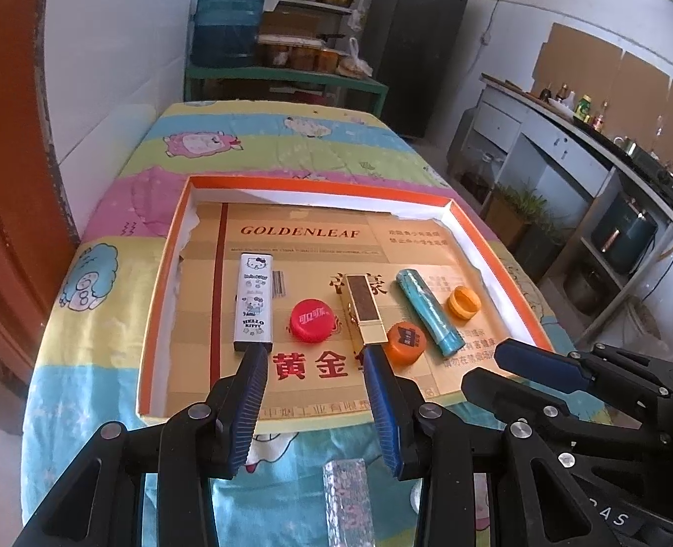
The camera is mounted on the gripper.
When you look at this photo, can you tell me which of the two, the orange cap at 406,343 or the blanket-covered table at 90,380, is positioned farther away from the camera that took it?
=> The orange cap
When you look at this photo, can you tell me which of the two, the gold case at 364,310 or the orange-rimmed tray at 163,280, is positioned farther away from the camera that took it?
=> The gold case
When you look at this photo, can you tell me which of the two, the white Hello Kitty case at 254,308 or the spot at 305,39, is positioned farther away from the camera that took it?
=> The spot at 305,39
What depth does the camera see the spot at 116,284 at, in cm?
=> ~19.2 cm
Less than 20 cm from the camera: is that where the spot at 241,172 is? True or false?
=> False
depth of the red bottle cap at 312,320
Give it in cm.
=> ~20.1 cm
